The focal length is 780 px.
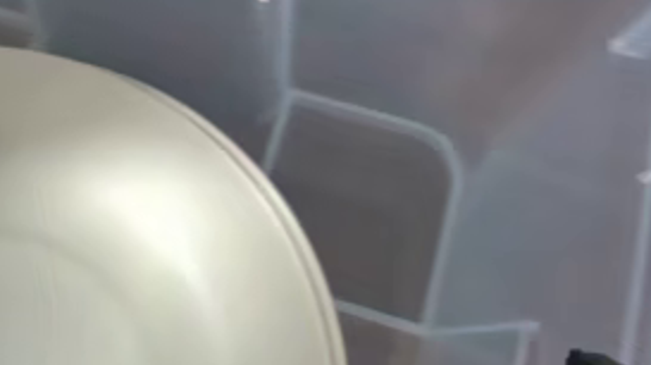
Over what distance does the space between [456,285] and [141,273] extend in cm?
10.4

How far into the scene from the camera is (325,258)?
28.6cm

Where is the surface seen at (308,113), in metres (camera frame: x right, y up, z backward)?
(-0.007, 0.027, -0.302)

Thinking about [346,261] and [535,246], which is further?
[346,261]

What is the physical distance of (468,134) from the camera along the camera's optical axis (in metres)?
0.292

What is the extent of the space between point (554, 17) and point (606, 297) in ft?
0.284

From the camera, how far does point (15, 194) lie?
248 millimetres

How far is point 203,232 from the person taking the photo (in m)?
0.241

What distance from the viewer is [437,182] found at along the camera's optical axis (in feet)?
0.980

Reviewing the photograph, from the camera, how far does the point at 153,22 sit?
0.267 m

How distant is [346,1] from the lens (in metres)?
0.243

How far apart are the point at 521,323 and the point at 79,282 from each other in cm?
13.5

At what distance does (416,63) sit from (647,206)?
0.380ft

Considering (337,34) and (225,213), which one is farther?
(337,34)

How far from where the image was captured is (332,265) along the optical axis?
285mm

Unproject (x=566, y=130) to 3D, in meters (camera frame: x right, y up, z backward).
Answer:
(0.061, 0.014, -0.217)

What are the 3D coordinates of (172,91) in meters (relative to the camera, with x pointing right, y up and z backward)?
(-0.062, 0.036, -0.307)

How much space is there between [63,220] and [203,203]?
0.051m

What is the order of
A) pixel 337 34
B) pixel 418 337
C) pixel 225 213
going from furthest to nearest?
pixel 418 337 → pixel 337 34 → pixel 225 213

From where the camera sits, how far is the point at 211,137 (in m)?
0.234

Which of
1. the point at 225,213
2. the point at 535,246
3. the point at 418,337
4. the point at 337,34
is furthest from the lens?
the point at 418,337

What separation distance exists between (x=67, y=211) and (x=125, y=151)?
30mm

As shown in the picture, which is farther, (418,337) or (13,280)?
(418,337)
